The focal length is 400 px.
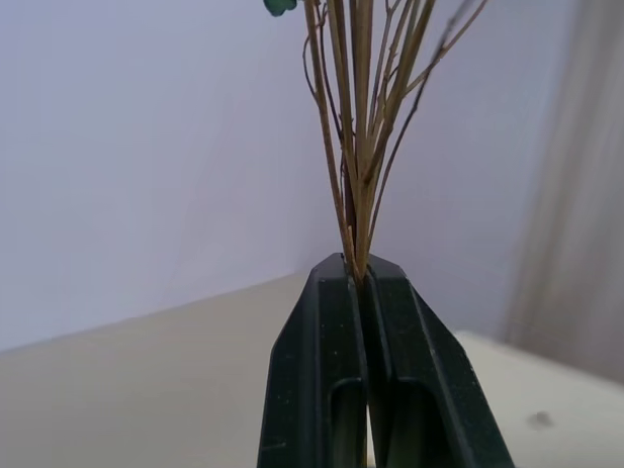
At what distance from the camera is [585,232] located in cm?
110.8

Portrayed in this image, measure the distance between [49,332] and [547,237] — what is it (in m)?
1.264

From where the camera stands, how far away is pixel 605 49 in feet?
3.323

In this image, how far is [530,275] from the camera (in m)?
1.247

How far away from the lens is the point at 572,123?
43.44 inches

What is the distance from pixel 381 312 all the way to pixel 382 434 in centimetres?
2.0

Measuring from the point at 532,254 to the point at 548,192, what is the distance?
0.646 ft

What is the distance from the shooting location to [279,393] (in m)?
0.060

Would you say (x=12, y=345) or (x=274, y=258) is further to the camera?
(x=274, y=258)

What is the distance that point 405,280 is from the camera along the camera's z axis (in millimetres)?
77

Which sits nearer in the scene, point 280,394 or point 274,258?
point 280,394

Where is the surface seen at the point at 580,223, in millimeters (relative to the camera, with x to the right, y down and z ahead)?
(758, -29, 1119)

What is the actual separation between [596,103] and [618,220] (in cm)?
31.6

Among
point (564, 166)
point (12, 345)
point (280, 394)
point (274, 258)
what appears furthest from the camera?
point (564, 166)

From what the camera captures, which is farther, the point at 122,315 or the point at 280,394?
the point at 122,315

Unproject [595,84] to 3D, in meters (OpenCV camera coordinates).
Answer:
(0.746, -0.396, 1.044)

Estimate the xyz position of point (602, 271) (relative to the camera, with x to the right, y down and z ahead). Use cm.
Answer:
(79.4, 10.3, 107.9)

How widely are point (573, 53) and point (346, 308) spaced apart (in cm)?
131.7

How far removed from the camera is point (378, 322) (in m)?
0.068

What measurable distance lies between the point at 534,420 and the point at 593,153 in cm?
88.3

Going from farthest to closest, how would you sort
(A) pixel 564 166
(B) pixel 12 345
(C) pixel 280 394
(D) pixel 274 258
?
(A) pixel 564 166 > (D) pixel 274 258 > (B) pixel 12 345 > (C) pixel 280 394

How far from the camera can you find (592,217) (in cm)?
109.0

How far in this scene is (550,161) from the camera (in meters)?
1.167
